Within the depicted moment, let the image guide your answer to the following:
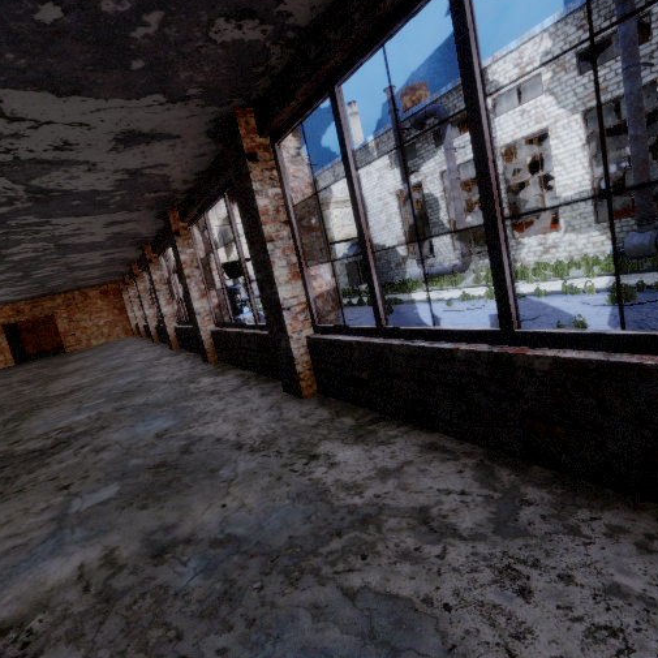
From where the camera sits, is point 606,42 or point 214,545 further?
point 606,42

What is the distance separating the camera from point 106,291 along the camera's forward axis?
24.1m

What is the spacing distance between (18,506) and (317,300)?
3429mm

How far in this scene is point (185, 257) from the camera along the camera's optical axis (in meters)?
8.44

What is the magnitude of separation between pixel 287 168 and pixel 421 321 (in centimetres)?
1119

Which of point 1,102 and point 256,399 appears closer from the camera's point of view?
point 1,102

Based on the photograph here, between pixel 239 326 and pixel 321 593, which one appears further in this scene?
pixel 239 326

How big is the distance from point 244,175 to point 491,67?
23722mm

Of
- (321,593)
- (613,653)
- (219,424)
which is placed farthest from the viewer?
(219,424)

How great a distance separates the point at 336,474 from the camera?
2.90 meters

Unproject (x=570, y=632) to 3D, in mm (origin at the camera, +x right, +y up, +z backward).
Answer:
(841, -1063, -1455)

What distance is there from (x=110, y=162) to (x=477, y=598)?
18.4 ft

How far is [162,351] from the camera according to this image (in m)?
13.0

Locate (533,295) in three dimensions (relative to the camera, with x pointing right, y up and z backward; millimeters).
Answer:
(7317, 1203, -15114)

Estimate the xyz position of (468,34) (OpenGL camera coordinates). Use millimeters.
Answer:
(753, 1595, -2305)

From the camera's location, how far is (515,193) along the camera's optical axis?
1541 inches

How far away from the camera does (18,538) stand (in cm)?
297

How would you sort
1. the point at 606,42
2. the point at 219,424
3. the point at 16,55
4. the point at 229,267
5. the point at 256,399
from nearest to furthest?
the point at 16,55
the point at 219,424
the point at 256,399
the point at 606,42
the point at 229,267

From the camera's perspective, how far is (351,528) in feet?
7.49

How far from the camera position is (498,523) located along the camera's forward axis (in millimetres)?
2079

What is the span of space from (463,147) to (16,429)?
25816 millimetres

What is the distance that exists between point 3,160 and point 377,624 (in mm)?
5312

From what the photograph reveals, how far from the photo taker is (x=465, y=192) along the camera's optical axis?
36.0 m
